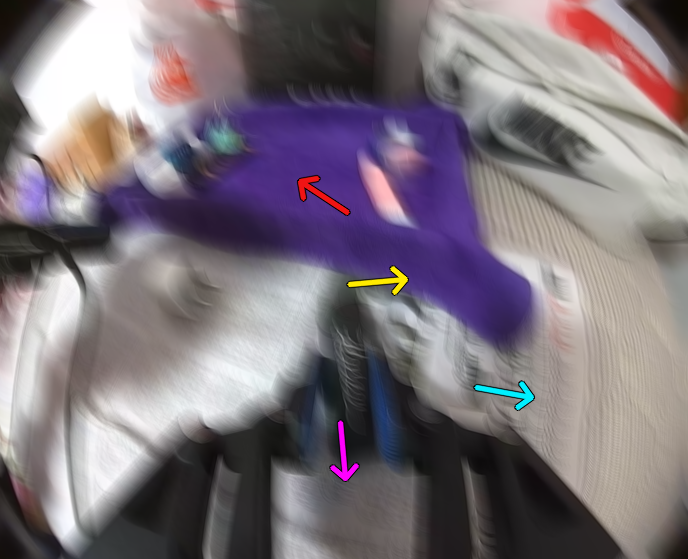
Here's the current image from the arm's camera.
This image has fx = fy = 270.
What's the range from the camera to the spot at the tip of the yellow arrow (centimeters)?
14.3 centimeters.
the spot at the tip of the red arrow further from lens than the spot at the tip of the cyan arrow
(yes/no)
Yes.
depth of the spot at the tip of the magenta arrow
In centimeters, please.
9.4 centimeters.
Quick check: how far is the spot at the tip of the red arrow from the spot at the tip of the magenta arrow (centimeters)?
21.0 centimeters.
